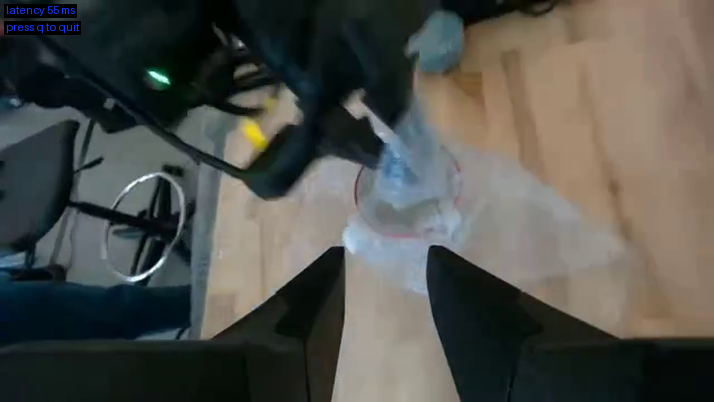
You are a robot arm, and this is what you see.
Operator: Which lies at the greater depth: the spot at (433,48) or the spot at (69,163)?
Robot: The spot at (69,163).
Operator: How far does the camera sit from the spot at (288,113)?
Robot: 0.506 m.
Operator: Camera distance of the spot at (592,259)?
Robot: 0.311 m.
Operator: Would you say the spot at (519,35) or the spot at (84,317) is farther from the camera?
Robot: The spot at (84,317).
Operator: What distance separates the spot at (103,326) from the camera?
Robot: 0.844 m.
